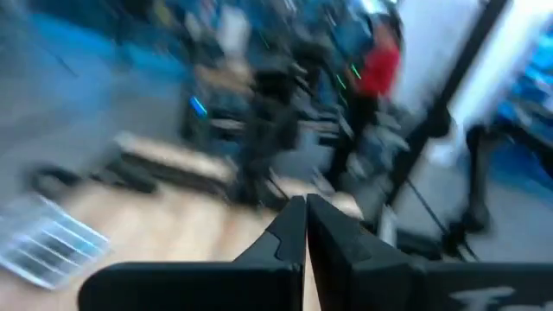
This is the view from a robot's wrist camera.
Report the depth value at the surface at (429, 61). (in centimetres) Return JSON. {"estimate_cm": 317.8}
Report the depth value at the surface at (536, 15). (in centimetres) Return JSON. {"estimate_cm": 293.9}
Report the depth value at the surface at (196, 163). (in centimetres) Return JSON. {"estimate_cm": 79.4}
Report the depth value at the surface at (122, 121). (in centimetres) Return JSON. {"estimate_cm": 248.2}
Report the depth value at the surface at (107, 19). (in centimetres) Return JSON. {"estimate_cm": 334.5}
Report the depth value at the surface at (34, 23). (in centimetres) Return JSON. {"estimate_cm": 349.4}
